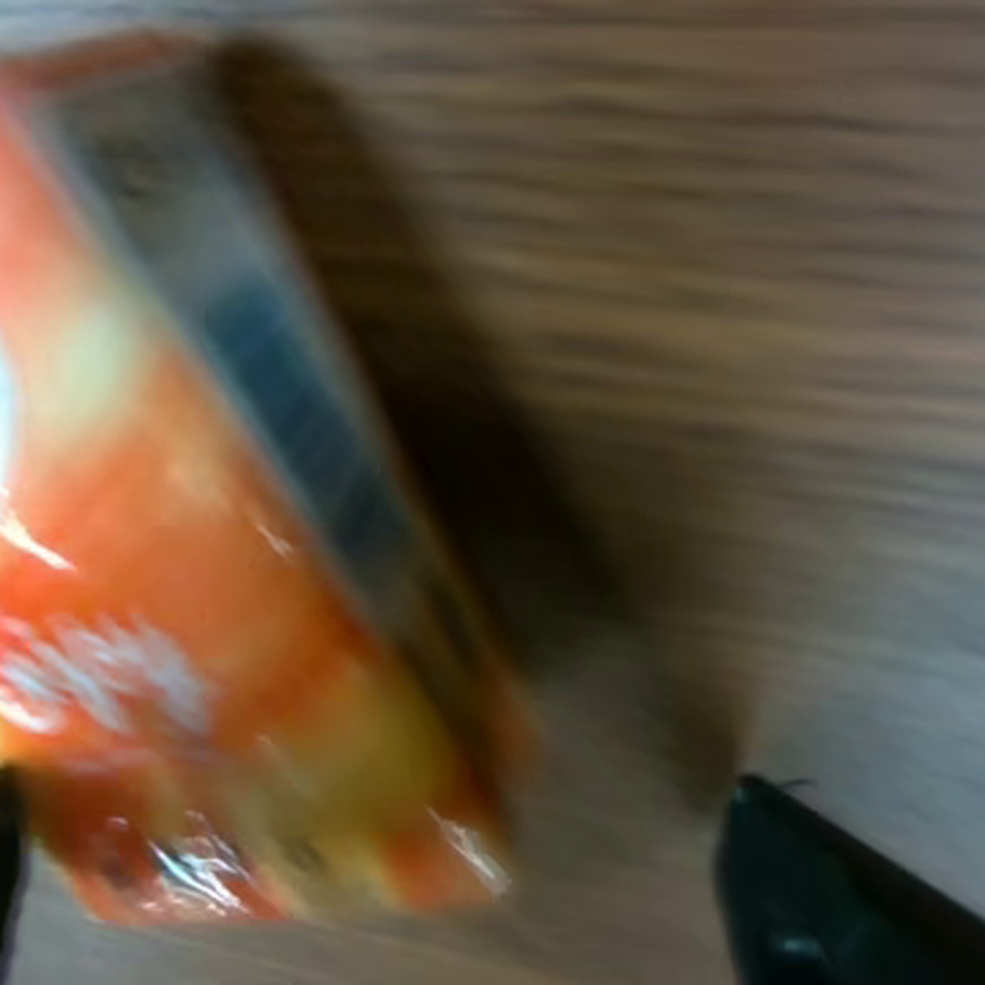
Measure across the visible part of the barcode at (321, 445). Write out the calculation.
Real span ≈ 2.6 cm
Edge pixels: (225, 292), (393, 558)
Span in pixels = √((393 - 225)² + (558 - 292)²) = 315 px
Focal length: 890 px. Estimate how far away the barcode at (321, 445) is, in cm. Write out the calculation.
Depth = focal length · real span / span in pixels = 890 · 2.6 / 315 = 7.3 cm
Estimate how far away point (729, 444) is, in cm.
7.9
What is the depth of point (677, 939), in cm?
10.9
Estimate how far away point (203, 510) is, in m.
0.065
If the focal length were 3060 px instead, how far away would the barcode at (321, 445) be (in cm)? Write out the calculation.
Depth = focal length · real span / span in pixels = 3060 · 2.6 / 315 = 25.3 cm
